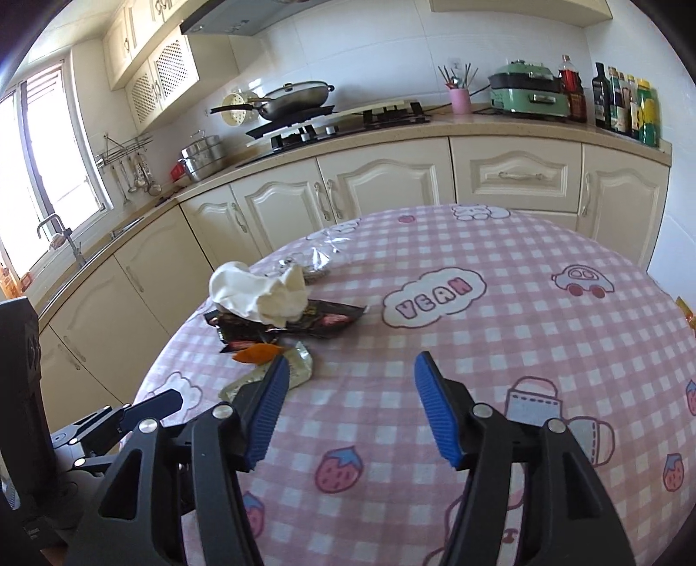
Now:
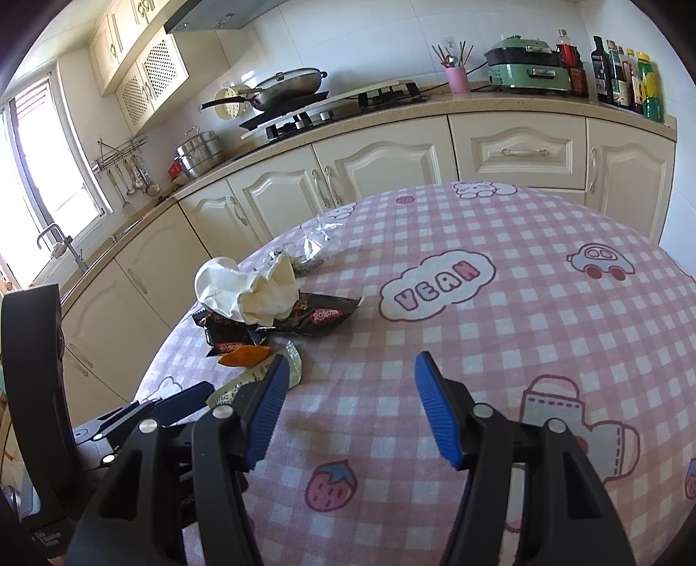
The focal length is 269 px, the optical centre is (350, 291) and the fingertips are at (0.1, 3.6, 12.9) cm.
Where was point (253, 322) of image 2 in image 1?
[268, 323]
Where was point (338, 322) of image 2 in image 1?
[345, 326]
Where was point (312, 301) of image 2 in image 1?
[321, 307]
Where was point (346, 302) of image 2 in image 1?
[352, 309]
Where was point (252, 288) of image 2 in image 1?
[270, 291]
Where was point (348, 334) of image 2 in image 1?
[354, 337]
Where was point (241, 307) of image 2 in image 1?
[259, 308]
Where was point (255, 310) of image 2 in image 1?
[270, 311]
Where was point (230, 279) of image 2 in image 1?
[247, 282]
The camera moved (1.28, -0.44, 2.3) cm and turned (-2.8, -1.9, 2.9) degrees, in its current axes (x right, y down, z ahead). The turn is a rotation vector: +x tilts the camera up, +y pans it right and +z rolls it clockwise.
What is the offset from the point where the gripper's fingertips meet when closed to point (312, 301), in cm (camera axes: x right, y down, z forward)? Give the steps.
Same point in image 1: (321, 307)
Lens distortion: small
With the camera's turn undone = (321, 307) rotated by (2.8, 1.9, -2.9) degrees = (331, 295)
Shift in x = 331 − 312 = 19 px
Pixels from centre = 331 − 350 = -19 px
Depth = (focal length × move right − pixels from centre × move ahead) / shift = (269 × 1.28 − (-19) × 2.3) / 19 = (344.32 − (-43.7)) / 19 = 388.02 / 19 = 20.4 cm
Right of the camera = (x − centre x) × depth / focal length = (312 − 350) × 20.4 / 269 = -2.9 cm
Down from the camera = (y − centre y) × depth / focal length = (301 − 291) × 20.4 / 269 = 0.8 cm
Offset = (right, down, depth) − fingertips = (-2.9, 0.8, 20.4) − (0.1, 3.6, 12.9) = (-3.0, -2.8, 7.5) cm
Between the fingers? no
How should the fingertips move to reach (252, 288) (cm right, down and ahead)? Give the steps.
Same point in image 1: (270, 291)
Lens distortion: too large to triangulate
Depth by eye ≈ 17.1 cm
Right of the camera ≈ -6.6 cm
Down from the camera ≈ -0.2 cm
Offset = (right, down, depth) − fingertips = (-6.6, -0.2, 17.1) − (0.1, 3.6, 12.9) = (-6.7, -3.8, 4.2) cm
Between the fingers? no
